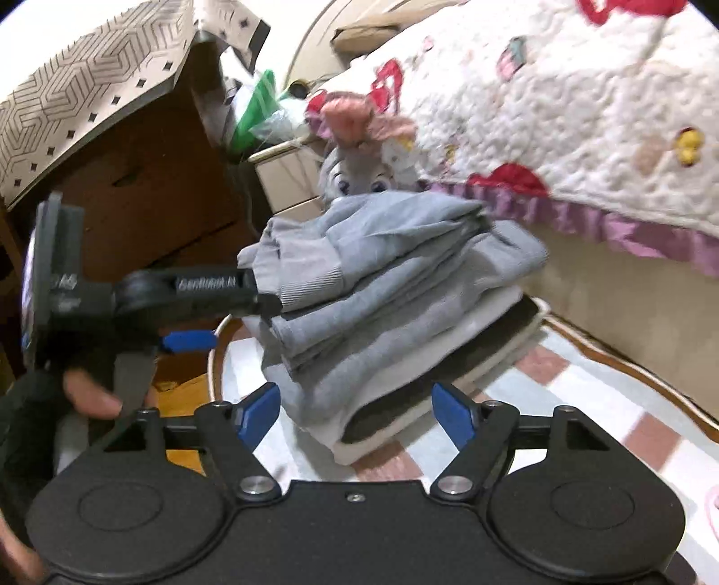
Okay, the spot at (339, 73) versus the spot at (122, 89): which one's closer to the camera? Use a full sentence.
In the depth comparison of the spot at (339, 73) and the spot at (122, 89), the closer one is the spot at (122, 89).

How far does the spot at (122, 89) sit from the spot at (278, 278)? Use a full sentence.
Measured in 3D, the distance from the spot at (278, 278) to the spot at (122, 89) is 0.457 metres.

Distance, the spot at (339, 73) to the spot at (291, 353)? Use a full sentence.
As the crow flies, the spot at (339, 73) to the spot at (291, 353) is 1.112 metres.

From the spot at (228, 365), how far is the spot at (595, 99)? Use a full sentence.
Between the spot at (228, 365) and the spot at (595, 99), the distance is 0.787 metres.

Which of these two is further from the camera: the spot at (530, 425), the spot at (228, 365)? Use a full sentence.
Out of the spot at (530, 425) and the spot at (228, 365), the one further from the camera is the spot at (228, 365).

